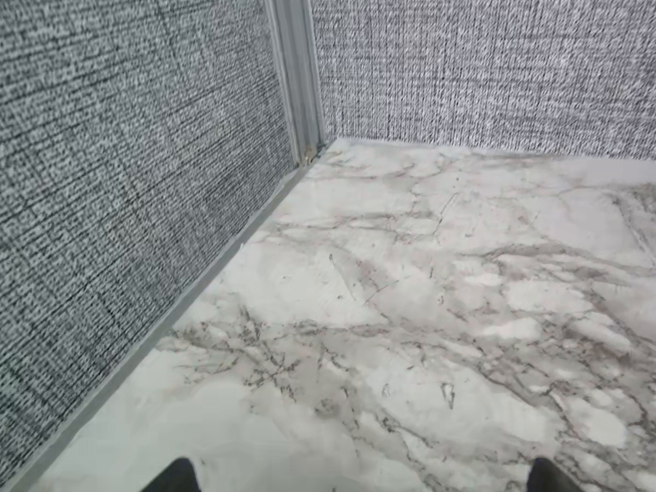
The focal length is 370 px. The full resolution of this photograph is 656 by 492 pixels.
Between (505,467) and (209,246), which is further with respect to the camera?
(209,246)

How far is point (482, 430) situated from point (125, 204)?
12.52 inches

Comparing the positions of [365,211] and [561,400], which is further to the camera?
[365,211]

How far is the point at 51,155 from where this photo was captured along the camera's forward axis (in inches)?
10.78

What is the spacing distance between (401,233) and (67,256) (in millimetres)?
271

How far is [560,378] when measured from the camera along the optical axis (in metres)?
0.212

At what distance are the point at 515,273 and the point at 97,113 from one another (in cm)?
34.6

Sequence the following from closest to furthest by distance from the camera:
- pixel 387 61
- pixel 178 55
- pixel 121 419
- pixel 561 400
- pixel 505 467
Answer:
pixel 505 467
pixel 561 400
pixel 121 419
pixel 178 55
pixel 387 61

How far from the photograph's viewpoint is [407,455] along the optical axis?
0.191 m

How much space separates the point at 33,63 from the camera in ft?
0.853

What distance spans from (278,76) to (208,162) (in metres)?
0.179

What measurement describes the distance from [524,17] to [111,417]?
0.527m

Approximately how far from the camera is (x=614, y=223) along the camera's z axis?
31.7cm

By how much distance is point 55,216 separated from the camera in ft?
0.919

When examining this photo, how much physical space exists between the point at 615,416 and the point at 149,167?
390mm

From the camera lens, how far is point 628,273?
0.887 ft

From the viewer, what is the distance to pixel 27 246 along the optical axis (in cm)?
26.6

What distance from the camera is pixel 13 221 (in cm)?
25.7

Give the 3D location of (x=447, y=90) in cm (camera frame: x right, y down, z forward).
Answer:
(16.0, -19.0, 48.2)

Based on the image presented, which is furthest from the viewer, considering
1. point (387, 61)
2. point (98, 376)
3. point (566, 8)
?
point (387, 61)

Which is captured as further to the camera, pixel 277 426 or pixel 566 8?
pixel 566 8

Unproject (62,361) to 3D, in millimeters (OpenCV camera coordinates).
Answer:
(-201, 84, 293)

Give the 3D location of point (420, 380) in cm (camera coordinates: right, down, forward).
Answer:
(6.0, 8.0, 22.5)
